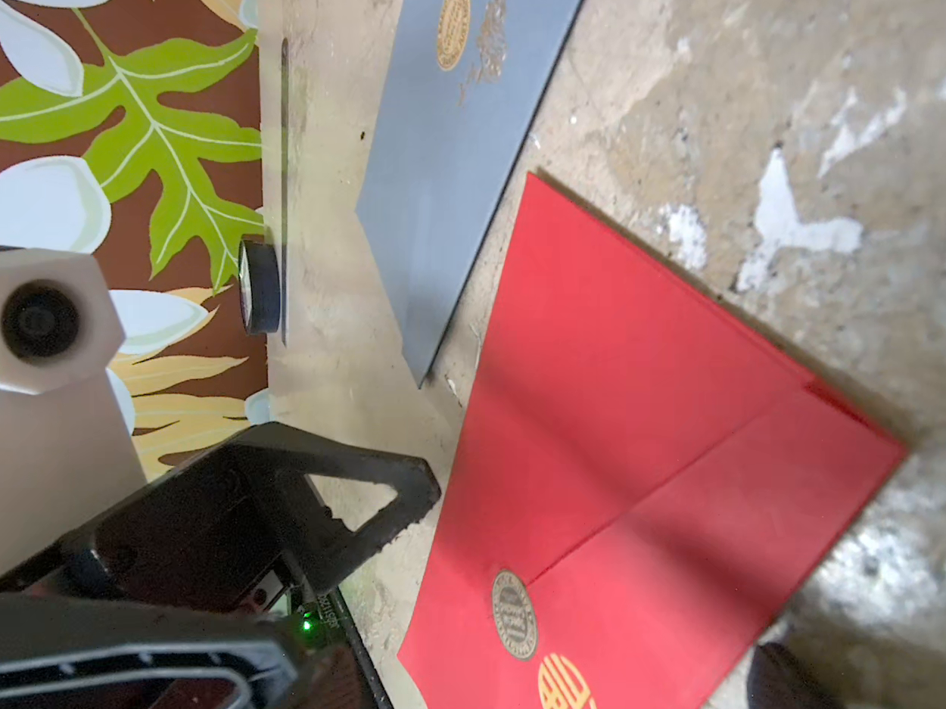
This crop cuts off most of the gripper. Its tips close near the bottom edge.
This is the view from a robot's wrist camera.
how much to move the arm left or right and up or down so it lines up with the grey envelope at (x=455, y=118)
Options: 1 in right, 3 in down | 1 in left, 3 in down | 1 in left, 3 in up | 1 in right, 3 in up
Answer: 1 in left, 3 in up
The grey envelope at (x=455, y=118): how far in front of the fingers, along the direction the hand points?
Options: 10 in | 5 in
Answer: 5 in
